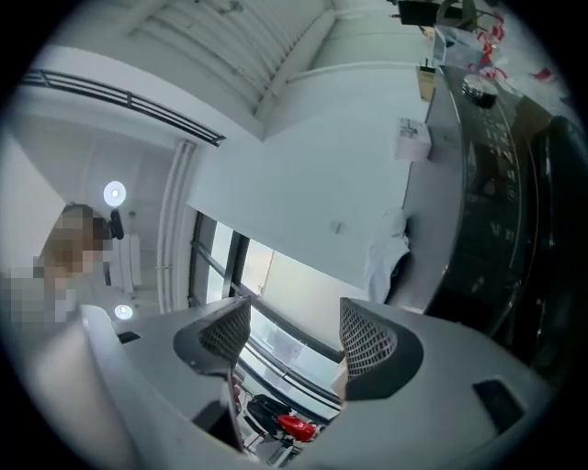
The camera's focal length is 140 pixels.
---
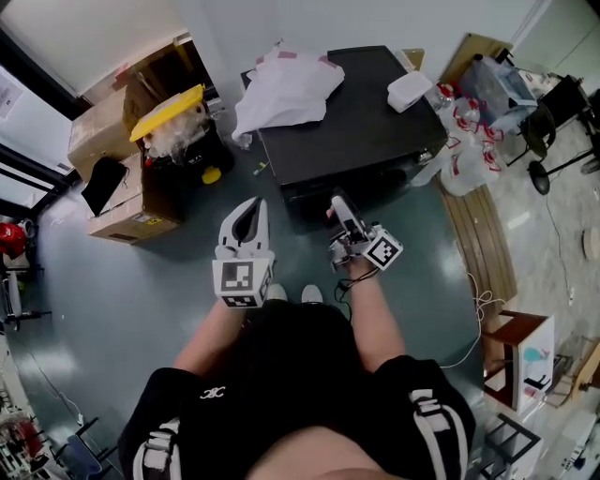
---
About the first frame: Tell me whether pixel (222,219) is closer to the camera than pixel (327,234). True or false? false
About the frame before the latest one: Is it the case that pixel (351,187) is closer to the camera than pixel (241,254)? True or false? true
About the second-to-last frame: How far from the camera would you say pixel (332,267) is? 1.08 meters
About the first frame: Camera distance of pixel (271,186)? 1.44 meters
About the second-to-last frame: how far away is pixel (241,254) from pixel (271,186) 1.23 meters
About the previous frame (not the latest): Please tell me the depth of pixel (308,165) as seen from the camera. 1.23 meters
